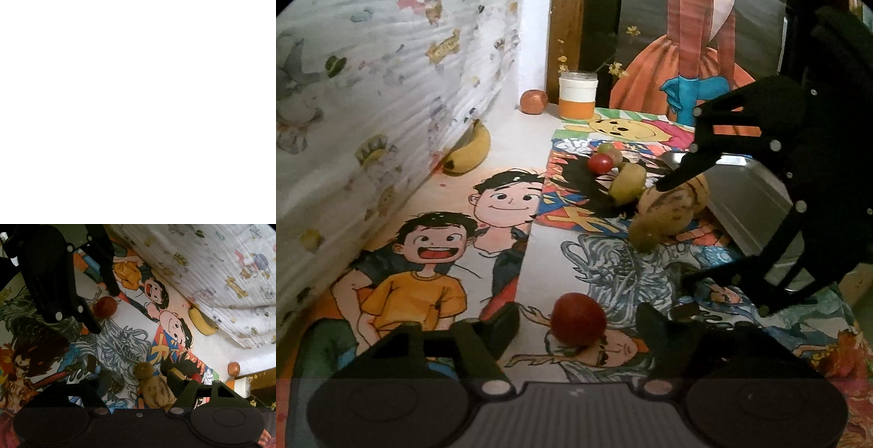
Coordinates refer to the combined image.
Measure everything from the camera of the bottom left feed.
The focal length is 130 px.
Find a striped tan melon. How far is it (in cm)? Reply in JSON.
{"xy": [157, 393], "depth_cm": 15.8}
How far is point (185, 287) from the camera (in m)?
0.274
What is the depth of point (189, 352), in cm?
29.4
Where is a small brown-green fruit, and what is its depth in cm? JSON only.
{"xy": [143, 370], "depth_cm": 17.9}
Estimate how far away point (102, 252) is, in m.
0.133
